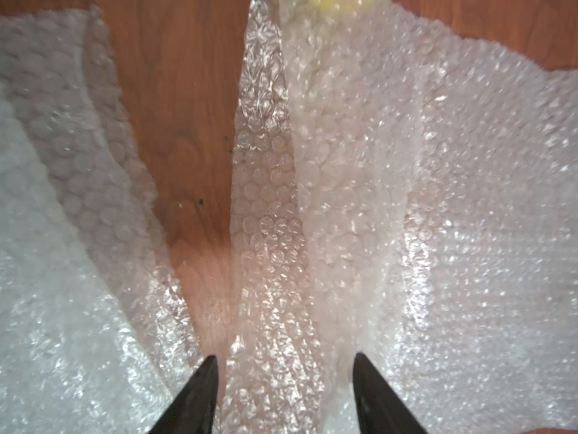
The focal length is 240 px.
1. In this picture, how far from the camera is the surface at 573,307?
223 millimetres
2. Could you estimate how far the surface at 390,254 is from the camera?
173 millimetres
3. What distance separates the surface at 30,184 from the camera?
119 millimetres
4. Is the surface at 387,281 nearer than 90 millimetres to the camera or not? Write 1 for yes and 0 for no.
0
